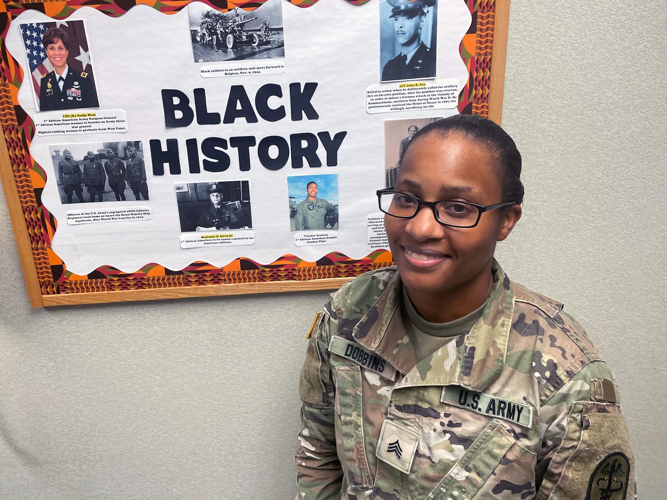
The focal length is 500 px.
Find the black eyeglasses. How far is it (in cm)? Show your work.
Position in the image: (439, 208)
Endpoints: (377, 201), (515, 204)
Span in the image = sqrt((515 - 377)^2 + (204 - 201)^2) = 138 px
Physical span: about 14.8 cm
Depth = focal length * physical span / span in the image = 500 * 14.8 / 138 = 53.6 cm
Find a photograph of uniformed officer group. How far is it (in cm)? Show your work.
Position in the image: (101, 171)
Endpoints: (54, 169), (145, 174)
Span in the image = sqrt((145 - 54)^2 + (174 - 169)^2) = 91 px
Physical span: about 14.2 cm
Depth = focal length * physical span / span in the image = 500 * 14.2 / 91 = 78.0 cm
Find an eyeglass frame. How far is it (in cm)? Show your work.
Position in the image: (434, 203)
Endpoints: (378, 202), (518, 203)
Span in the image = sqrt((518 - 378)^2 + (203 - 202)^2) = 140 px
Physical span: about 15.0 cm
Depth = focal length * physical span / span in the image = 500 * 15.0 / 140 = 53.6 cm
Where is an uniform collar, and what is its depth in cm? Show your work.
Position in the image: (453, 356)
Endpoints: (355, 340), (507, 340)
Span in the image = 507 - 355 = 152 px
Physical span: about 18.1 cm
Depth = focal length * physical span / span in the image = 500 * 18.1 / 152 = 59.5 cm
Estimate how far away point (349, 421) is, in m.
0.657
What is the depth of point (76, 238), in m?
0.819
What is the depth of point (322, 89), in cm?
75.7
